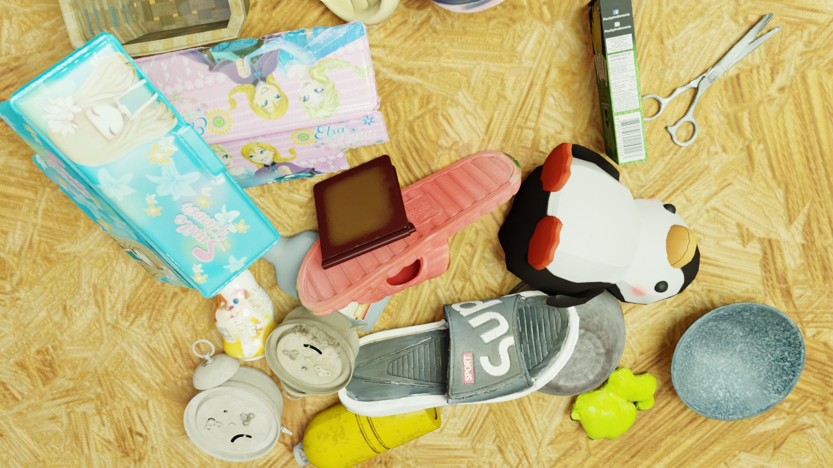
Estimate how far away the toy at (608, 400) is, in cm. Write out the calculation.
Opposite edges: (587, 435), (652, 375)
Physical size across the view ~ 10.0 cm
Apparent size = sqrt((652 - 587)**2 + (435 - 375)**2) = 88 px
Focal length ~ 600 px
Distance from the camera = focal length * physical size / apparent size = 600 * 10.0 / 88 = 68.2 cm
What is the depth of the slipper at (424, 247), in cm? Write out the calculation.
Opposite edges: (300, 303), (520, 169)
Physical size across the view ~ 25.2 cm
Apparent size = sqrt((520 - 300)**2 + (303 - 169)**2) = 258 px
Distance from the camera = focal length * physical size / apparent size = 600 * 25.2 / 258 = 58.6 cm
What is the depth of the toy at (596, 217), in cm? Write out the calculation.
Opposite edges: (498, 238), (696, 238)
Physical size across the view ~ 19.5 cm
Apparent size = 696 - 498 = 198 px
Distance from the camera = focal length * physical size / apparent size = 600 * 19.5 / 198 = 59.1 cm
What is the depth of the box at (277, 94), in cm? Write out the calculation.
Opposite edges: (142, 71), (365, 29)
Physical size across the view ~ 21.1 cm
Apparent size = sqrt((365 - 142)**2 + (71 - 29)**2) = 227 px
Distance from the camera = focal length * physical size / apparent size = 600 * 21.1 / 227 = 55.8 cm
